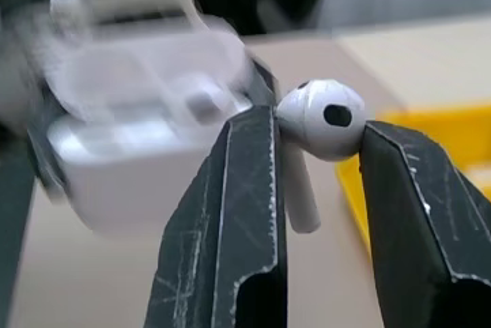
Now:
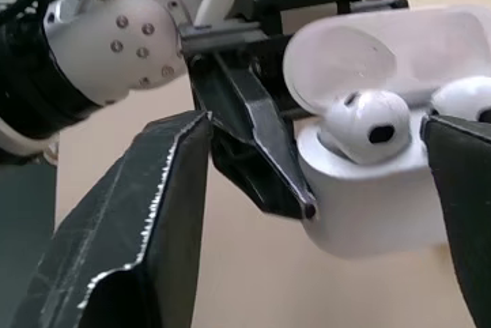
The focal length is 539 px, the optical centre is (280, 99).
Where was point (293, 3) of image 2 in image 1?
hidden
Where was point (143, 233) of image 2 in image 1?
on the gripper
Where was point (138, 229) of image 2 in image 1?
on the gripper
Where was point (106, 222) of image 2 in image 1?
on the gripper
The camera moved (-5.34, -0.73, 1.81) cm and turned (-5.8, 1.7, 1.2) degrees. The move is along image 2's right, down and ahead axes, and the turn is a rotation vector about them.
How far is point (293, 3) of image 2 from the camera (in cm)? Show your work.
Same point in image 1: hidden, so can't triangulate
Depth by eye ≈ 16.9 cm
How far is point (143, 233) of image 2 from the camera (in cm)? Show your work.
Same point in image 1: it moves with the camera, so can't triangulate
Depth by eye ≈ 6.2 cm
